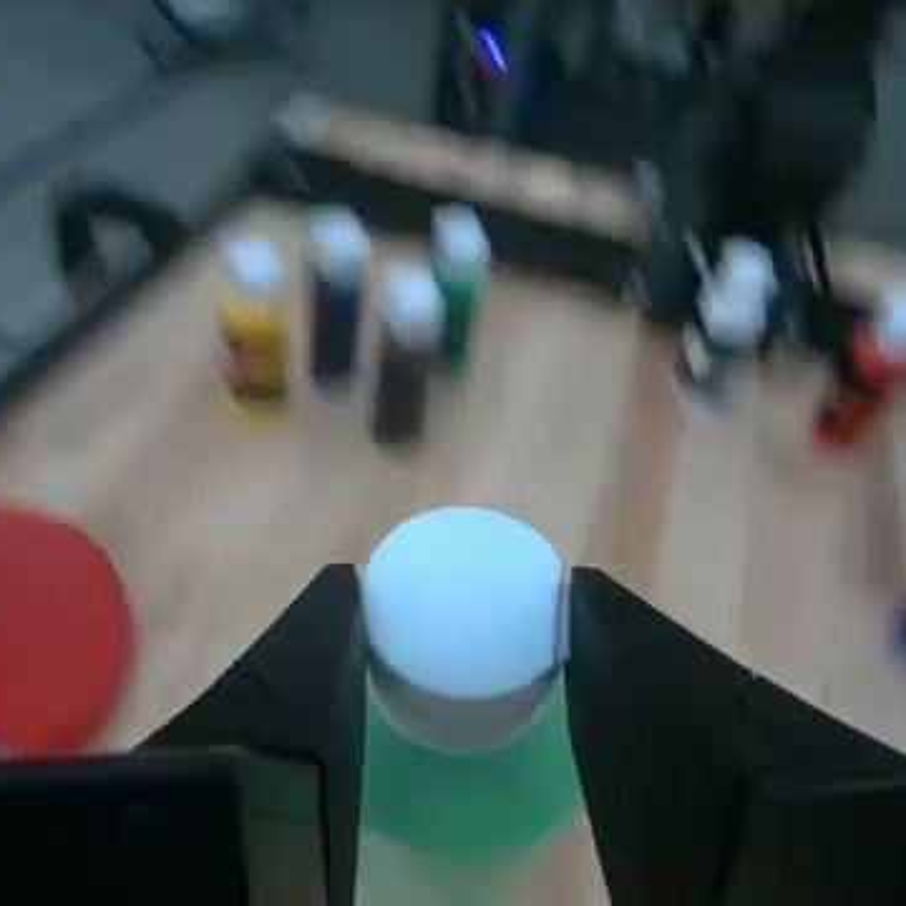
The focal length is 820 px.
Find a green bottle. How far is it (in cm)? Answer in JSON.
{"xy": [464, 260], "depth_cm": 45.4}
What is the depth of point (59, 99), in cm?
266.5
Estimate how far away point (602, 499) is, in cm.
45.4
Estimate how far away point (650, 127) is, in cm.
237.0
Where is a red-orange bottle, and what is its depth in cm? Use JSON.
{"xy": [877, 363], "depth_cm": 45.9}
